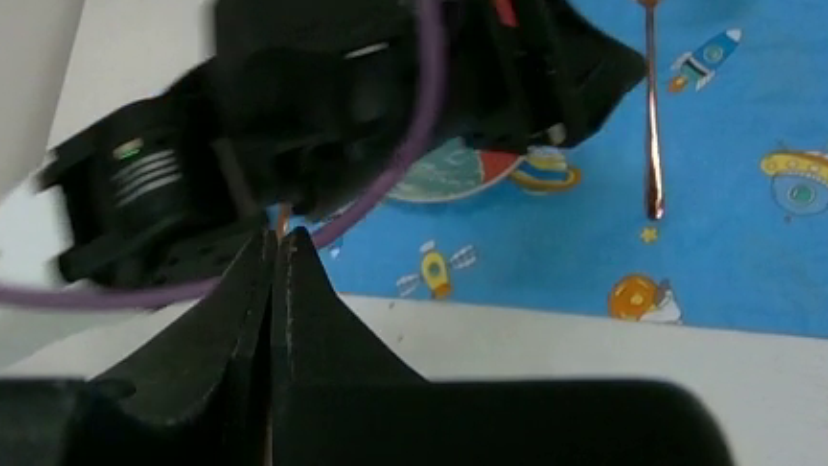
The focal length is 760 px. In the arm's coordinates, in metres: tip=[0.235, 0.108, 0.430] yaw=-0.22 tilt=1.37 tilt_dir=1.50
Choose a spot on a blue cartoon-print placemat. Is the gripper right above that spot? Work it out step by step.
Blue cartoon-print placemat: pixel (784, 234)
Spot straight below the gripper: (712, 408)
Error right in the image ≈ 0.061 m
Error up in the image ≈ 0.093 m
Image right, in the arm's axes = (cos(yaw), sin(yaw)) = (cos(-0.22), sin(-0.22)) = (0.976, -0.218)
Image up, in the arm's axes = (-sin(yaw), cos(yaw)) = (0.218, 0.976)
Move = error right · image right + error up · image up = 0.061 · (0.976, -0.218) + 0.093 · (0.218, 0.976) = (0.080, 0.077) m
Goal = tip + move = (0.235, 0.108) + (0.080, 0.077) = (0.315, 0.185) m
Length of the move = √(0.080² + 0.077²) = 0.111 m
Lined up (within 0.02 m)? 0.111 ≥ 0.02, so no
